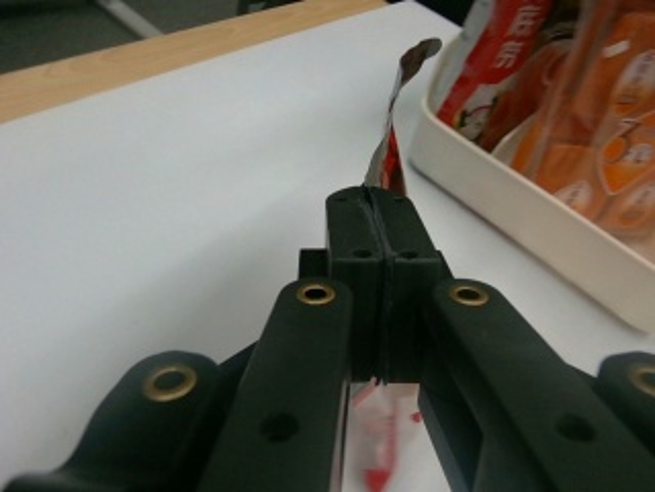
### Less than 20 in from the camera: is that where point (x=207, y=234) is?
yes

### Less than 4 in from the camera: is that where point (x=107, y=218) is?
no

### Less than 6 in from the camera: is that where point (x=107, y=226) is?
no

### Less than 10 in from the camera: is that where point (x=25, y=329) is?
yes

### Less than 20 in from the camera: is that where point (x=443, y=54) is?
yes

